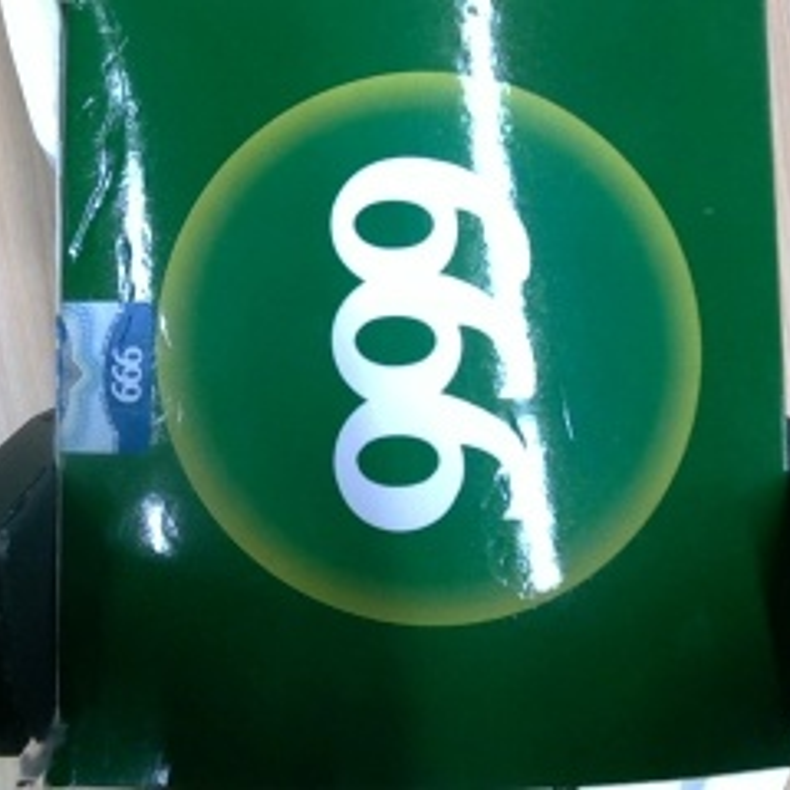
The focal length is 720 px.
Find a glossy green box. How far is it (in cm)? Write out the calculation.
Pixel: (426, 478)
Edges: (60, 393), (781, 393)
Span in the image = 781 - 60 = 721 px
Actual span ≈ 7.7 cm
Depth = focal length × actual span / span in the image = 720 × 7.7 / 721 = 7.7 cm
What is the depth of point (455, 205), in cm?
7.6
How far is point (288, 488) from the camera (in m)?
0.075
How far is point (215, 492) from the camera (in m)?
0.075
